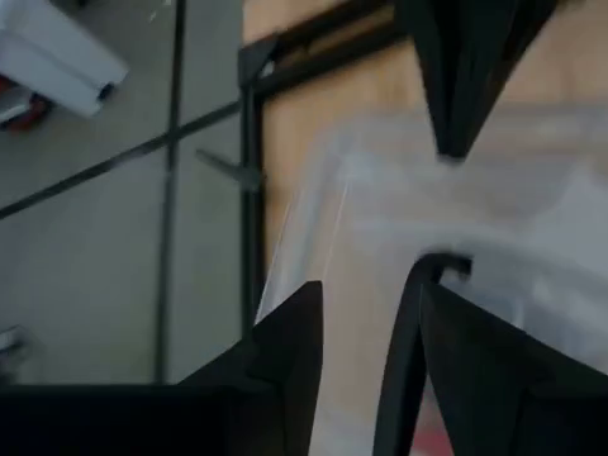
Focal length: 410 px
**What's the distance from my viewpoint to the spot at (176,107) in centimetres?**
Roughly 194 cm.

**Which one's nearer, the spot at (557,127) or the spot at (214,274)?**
The spot at (557,127).

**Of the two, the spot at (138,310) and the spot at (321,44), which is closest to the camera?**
The spot at (321,44).

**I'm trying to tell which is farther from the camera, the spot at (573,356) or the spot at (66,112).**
The spot at (66,112).

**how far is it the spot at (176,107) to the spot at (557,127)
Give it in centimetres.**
Roughly 188 cm.

